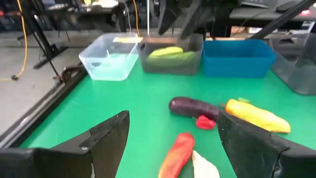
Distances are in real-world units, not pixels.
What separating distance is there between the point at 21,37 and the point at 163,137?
4.45 meters

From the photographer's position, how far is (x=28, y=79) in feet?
7.02

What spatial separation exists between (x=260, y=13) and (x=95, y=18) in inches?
85.73

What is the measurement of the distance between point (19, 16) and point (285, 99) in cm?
257.2

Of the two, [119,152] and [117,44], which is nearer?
[119,152]

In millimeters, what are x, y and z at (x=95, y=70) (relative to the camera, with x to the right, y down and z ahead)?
(-194, -61, 485)

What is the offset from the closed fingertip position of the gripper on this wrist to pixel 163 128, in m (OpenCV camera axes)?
(-0.001, 0.063, 0.235)

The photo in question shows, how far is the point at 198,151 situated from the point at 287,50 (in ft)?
1.51

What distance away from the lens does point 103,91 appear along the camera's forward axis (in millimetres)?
461

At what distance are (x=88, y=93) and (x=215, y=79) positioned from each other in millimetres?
368

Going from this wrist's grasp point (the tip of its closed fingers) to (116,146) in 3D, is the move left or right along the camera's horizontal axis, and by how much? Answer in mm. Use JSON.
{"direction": "left", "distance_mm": 32}

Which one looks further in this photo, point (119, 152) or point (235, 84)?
point (235, 84)

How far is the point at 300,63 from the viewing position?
1.638 feet

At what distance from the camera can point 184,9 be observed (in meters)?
0.32

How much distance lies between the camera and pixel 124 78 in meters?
0.50

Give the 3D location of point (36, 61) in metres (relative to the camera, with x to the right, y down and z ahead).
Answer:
(-1.988, -0.470, 2.568)

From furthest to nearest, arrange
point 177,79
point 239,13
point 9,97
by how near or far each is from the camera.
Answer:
point 9,97, point 239,13, point 177,79

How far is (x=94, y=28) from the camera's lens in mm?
2439

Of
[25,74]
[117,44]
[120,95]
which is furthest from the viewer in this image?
[25,74]

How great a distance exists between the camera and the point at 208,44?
524 mm

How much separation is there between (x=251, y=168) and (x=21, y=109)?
221.0 cm

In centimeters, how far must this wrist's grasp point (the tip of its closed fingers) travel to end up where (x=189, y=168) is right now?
20.5

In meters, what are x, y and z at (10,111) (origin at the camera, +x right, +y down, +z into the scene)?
(-1.574, 0.221, 1.676)

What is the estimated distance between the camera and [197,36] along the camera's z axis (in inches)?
21.13

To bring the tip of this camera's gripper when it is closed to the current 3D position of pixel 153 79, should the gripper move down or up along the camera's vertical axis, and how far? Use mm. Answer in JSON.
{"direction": "up", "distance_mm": 52}

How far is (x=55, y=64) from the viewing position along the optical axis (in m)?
2.43
